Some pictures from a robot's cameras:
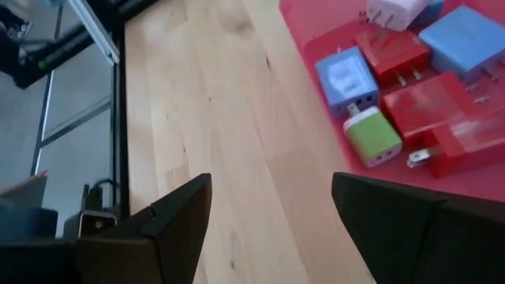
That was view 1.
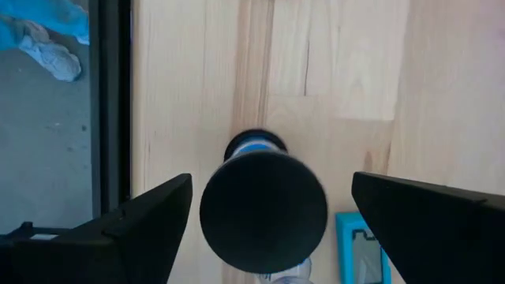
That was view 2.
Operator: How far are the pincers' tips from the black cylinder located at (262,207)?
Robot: The distance from the fingertips to the black cylinder located at (262,207) is 2.2 centimetres.
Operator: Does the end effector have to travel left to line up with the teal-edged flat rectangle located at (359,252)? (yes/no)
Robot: no
